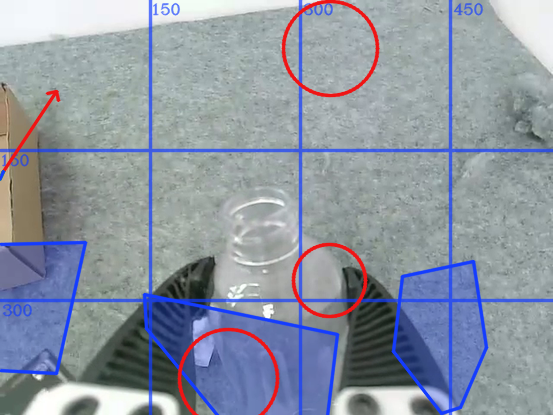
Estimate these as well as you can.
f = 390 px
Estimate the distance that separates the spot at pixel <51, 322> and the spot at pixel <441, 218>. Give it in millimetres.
318mm.
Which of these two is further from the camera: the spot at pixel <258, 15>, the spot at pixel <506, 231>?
The spot at pixel <258, 15>.
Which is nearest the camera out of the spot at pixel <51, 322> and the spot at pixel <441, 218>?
The spot at pixel <51, 322>.
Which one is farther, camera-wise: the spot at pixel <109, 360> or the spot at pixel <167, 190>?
The spot at pixel <167, 190>.
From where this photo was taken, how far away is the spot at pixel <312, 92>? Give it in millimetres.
429mm.
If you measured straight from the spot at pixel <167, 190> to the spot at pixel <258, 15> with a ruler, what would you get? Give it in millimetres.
284mm.
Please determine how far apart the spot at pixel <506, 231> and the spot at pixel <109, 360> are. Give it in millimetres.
346mm.
